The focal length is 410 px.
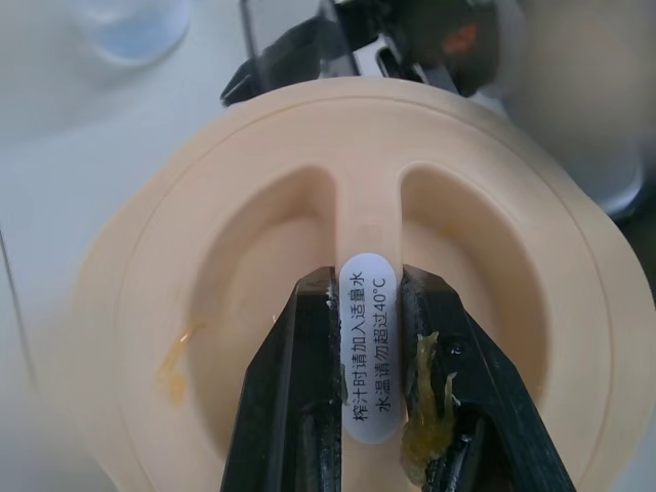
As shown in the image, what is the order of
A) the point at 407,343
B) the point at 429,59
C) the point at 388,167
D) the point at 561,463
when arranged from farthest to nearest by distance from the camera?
the point at 429,59, the point at 388,167, the point at 407,343, the point at 561,463

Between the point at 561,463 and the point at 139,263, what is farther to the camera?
the point at 139,263

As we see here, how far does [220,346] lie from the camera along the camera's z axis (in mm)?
108

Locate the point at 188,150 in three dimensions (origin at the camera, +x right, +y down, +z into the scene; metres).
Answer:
(-0.038, -0.027, 0.113)

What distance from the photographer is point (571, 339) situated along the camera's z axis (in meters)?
0.100

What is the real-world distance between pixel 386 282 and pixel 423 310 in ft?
0.056

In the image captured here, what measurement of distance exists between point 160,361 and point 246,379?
41mm

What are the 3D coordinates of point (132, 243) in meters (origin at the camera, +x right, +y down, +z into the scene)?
(-0.048, -0.001, 0.102)

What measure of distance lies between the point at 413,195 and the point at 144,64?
0.277m

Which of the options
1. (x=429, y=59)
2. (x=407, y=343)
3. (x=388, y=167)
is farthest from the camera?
(x=429, y=59)

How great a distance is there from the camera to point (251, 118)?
0.115 metres

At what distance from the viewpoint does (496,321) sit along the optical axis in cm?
11.4

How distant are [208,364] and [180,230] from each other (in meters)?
0.035

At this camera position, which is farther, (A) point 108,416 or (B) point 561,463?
(A) point 108,416

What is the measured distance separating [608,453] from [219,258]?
4.21 inches

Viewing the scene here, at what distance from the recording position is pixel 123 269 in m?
0.100

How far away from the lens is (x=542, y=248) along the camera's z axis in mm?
106

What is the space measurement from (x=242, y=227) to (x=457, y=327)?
6.3 cm

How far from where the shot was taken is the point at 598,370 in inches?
3.85

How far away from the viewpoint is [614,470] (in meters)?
0.096

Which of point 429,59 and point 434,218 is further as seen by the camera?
point 429,59

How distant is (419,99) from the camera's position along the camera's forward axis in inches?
4.62

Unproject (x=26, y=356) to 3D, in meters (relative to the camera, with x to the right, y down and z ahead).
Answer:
(-0.193, 0.071, 0.261)
